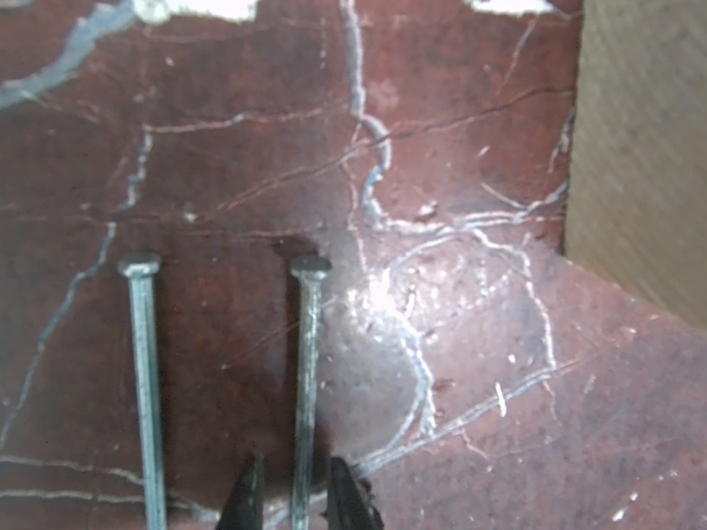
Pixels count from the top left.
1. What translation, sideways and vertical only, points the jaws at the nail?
right 3 mm, up 24 mm
